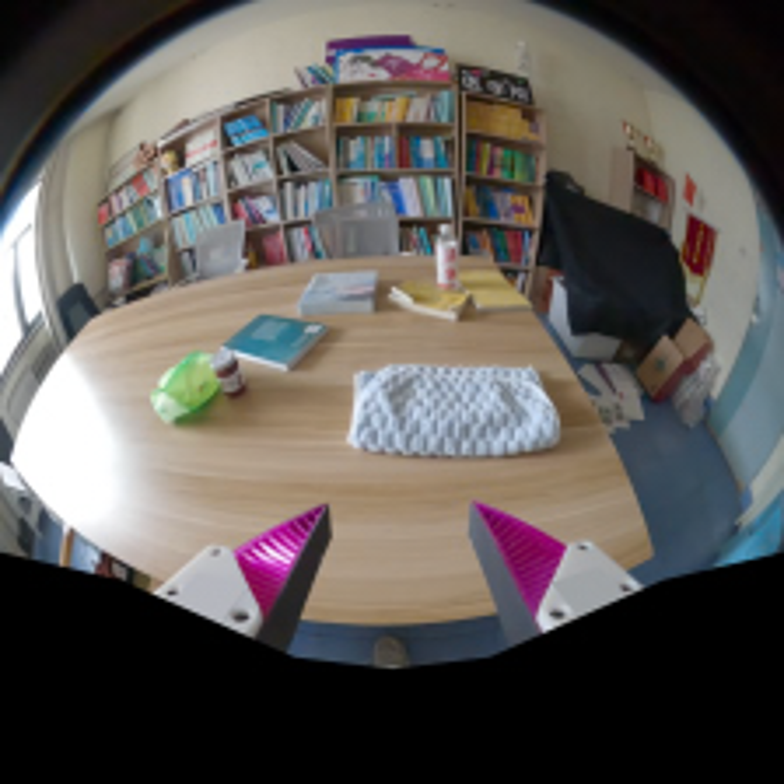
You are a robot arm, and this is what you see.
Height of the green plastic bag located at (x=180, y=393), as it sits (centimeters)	8.6
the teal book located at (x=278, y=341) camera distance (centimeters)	71.1
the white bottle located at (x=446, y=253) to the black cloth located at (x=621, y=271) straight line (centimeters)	166.0
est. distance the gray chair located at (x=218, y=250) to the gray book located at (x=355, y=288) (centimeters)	168.3
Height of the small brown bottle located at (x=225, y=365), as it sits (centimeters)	9.3
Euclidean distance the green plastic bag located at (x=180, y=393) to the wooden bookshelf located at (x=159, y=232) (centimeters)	233.2
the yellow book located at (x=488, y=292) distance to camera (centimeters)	88.4
